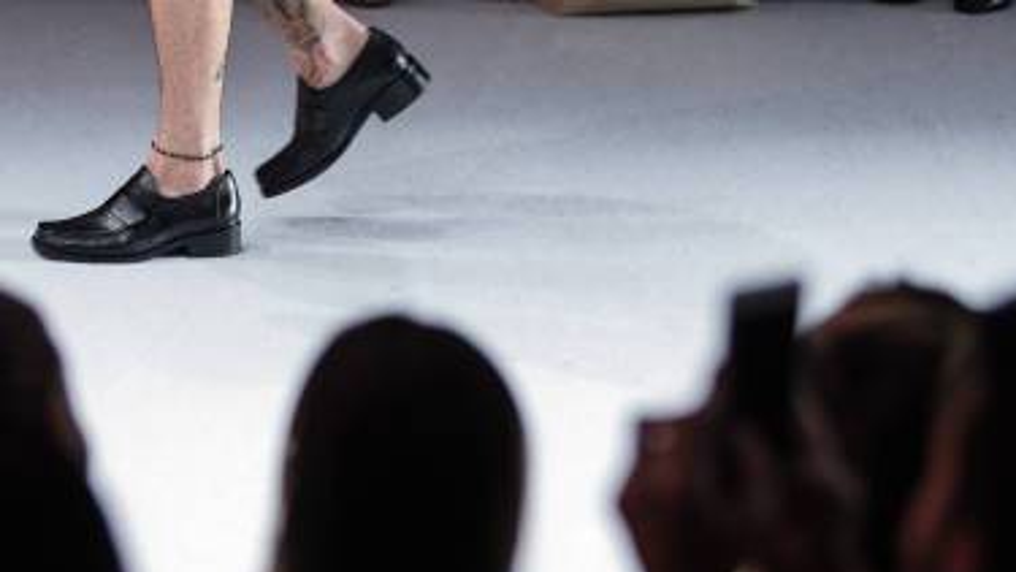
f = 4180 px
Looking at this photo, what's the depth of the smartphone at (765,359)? ~2875 millimetres.
